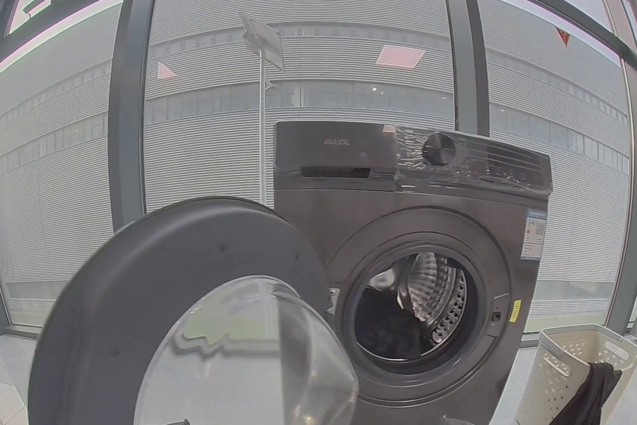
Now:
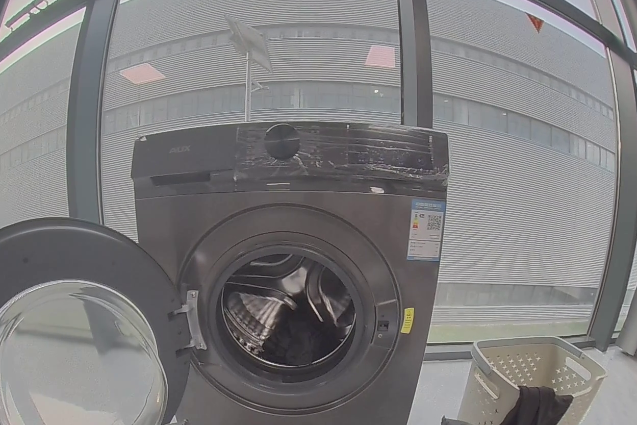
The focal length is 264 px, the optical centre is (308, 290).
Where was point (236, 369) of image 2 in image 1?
[362, 365]
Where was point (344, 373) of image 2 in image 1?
[460, 361]
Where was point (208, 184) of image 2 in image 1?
[366, 180]
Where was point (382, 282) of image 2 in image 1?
[499, 278]
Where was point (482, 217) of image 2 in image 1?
hidden
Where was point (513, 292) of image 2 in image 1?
[546, 287]
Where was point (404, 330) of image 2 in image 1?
[511, 320]
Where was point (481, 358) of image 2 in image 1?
[551, 343]
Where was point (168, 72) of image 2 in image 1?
[222, 63]
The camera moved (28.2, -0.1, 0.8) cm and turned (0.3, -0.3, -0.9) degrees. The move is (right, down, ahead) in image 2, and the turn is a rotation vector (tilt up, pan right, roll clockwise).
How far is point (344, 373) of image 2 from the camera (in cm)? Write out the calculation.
In image 1: (460, 361)
Lens distortion: too large to triangulate
Depth by eye ≈ 54.9 cm
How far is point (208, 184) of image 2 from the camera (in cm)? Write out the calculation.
In image 1: (366, 180)
Lens distortion: too large to triangulate
Depth by eye ≈ 42.9 cm
